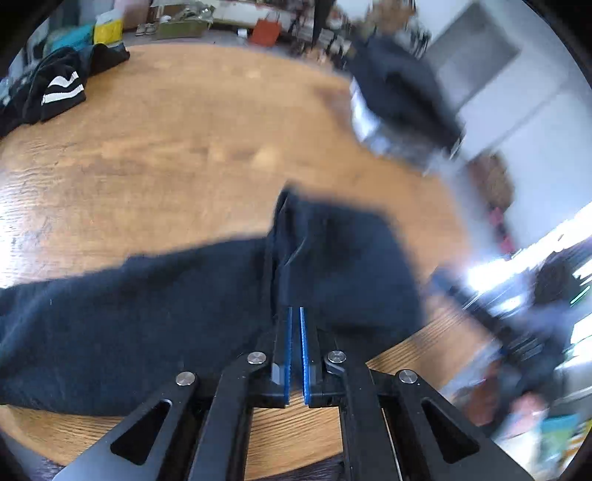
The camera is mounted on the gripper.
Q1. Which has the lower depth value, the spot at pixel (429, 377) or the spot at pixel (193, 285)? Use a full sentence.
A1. In the depth comparison of the spot at pixel (429, 377) and the spot at pixel (193, 285), the closer one is the spot at pixel (193, 285).

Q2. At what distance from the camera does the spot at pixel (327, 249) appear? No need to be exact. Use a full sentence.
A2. The spot at pixel (327, 249) appears at a camera distance of 21 centimetres.

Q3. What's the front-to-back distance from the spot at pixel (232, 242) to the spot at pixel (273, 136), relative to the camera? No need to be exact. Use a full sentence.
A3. The range offset of the spot at pixel (273, 136) beyond the spot at pixel (232, 242) is 7 centimetres.

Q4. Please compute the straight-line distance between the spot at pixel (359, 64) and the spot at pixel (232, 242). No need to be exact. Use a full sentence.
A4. The 3D distance between the spot at pixel (359, 64) and the spot at pixel (232, 242) comes to 37 centimetres.

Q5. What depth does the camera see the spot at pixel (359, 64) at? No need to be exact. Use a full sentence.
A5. The spot at pixel (359, 64) has a depth from the camera of 28 centimetres.

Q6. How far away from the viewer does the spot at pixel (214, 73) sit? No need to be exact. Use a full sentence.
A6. The spot at pixel (214, 73) appears at a camera distance of 27 centimetres.

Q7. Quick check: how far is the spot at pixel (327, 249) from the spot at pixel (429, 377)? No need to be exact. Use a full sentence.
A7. The Euclidean distance from the spot at pixel (327, 249) to the spot at pixel (429, 377) measures 20 centimetres.

